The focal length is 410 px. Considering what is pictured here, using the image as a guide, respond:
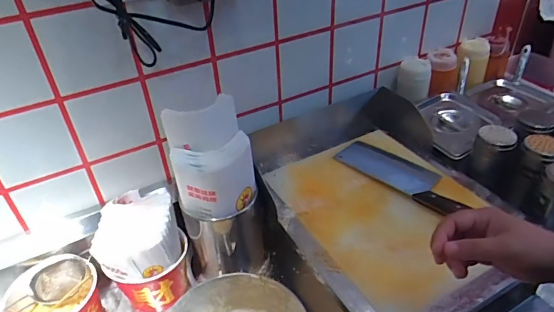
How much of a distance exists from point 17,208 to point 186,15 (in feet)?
1.289

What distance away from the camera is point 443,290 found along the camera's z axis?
0.544 meters

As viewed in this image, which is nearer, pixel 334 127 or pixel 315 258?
pixel 315 258

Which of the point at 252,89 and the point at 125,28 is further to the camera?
the point at 252,89

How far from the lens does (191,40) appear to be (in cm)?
62.4

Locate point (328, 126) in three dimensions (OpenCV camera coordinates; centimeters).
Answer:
(10.2, -5.9, 82.0)

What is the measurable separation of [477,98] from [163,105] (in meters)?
0.667

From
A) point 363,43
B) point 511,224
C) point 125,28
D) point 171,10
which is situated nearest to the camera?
point 511,224

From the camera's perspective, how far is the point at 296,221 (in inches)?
26.14

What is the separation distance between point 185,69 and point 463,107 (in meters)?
0.566

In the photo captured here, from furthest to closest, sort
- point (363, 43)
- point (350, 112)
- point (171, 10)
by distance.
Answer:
point (363, 43) > point (350, 112) > point (171, 10)

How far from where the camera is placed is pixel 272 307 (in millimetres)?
641

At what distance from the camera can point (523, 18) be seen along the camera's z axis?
101.3cm

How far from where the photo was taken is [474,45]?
0.932 metres

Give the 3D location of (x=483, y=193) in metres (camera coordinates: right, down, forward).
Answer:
(0.348, 0.063, 0.699)

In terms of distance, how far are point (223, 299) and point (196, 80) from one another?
13.83 inches

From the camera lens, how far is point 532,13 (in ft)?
3.317

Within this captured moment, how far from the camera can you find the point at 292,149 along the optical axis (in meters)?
0.807

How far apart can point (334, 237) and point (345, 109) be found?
28.7 cm

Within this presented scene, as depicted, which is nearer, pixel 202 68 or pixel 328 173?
pixel 202 68

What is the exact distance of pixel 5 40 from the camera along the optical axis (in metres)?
0.521

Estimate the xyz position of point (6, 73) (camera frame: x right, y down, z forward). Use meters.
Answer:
(-0.354, -0.108, 0.542)

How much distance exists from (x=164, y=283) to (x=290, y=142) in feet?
1.105
